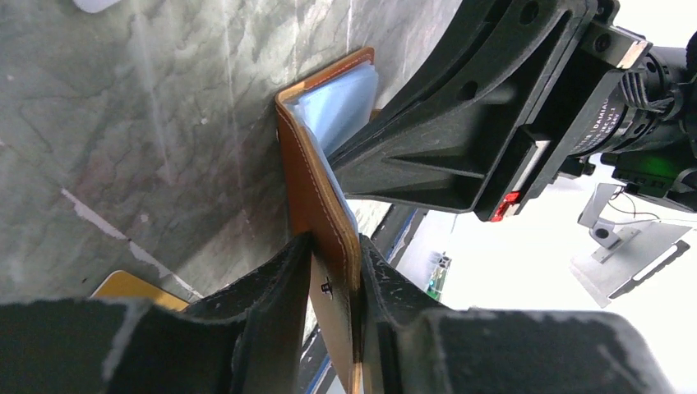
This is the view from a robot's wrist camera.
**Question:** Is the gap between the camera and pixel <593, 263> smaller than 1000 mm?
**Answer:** Yes

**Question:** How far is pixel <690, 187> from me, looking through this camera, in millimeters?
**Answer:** 208 mm

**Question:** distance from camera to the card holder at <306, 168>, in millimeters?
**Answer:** 131 mm

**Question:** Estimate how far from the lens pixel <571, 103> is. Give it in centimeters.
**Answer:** 15 cm

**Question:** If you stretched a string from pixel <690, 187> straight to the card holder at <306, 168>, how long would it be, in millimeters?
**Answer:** 232 mm

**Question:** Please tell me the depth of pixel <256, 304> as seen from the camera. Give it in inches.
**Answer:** 3 in

